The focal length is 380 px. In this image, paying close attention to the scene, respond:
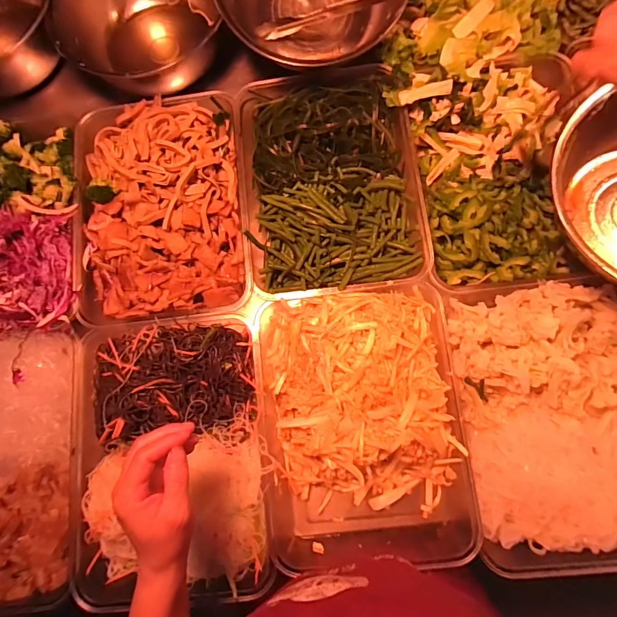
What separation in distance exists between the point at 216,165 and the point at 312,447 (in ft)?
1.405

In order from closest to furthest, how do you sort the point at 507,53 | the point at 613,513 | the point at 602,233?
the point at 613,513, the point at 602,233, the point at 507,53

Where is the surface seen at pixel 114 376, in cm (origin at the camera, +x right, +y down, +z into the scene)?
(-25.6, 9.0, 49.8)

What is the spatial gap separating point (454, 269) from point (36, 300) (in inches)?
23.23

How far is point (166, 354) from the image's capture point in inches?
19.72

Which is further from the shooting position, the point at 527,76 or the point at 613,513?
the point at 527,76

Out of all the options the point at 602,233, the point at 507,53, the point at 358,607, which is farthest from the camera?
the point at 507,53

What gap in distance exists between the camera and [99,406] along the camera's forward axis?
1.646 ft

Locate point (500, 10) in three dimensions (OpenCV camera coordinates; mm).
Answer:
(282, -436, 553)

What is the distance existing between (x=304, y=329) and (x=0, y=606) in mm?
506

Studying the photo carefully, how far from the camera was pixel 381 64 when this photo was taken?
22.80 inches

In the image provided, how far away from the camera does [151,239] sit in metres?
0.566

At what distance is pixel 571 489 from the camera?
0.449 m

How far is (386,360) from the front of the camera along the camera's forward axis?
1.568ft

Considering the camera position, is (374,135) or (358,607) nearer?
(358,607)

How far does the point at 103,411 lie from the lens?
0.498m

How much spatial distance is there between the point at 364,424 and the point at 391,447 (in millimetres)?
43

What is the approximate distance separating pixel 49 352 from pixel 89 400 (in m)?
0.086

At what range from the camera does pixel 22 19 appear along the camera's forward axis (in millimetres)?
719

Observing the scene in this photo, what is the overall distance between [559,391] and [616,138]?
328 millimetres

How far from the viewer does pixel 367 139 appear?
58.7 centimetres

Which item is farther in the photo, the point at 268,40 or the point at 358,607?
the point at 268,40

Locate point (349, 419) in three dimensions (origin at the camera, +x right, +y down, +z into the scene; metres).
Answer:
(0.052, 0.139, 0.473)
